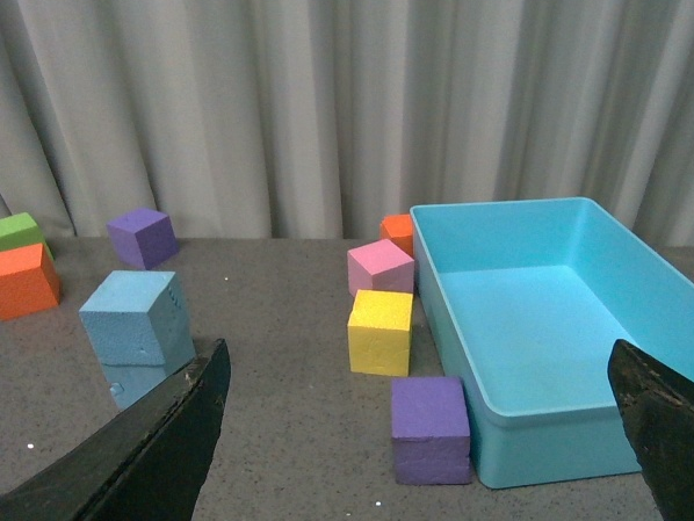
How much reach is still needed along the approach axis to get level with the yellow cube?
roughly 0.269 metres
